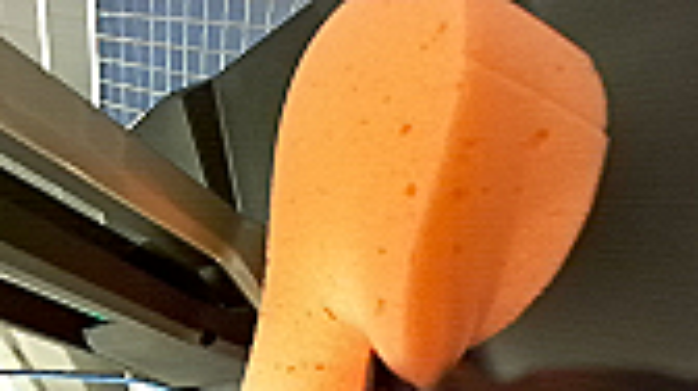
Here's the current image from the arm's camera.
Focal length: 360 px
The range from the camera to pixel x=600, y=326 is 22.7 cm.
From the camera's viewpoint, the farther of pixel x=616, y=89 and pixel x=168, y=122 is pixel x=168, y=122.
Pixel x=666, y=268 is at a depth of 20.6 cm.
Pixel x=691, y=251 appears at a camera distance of 19.9 cm.
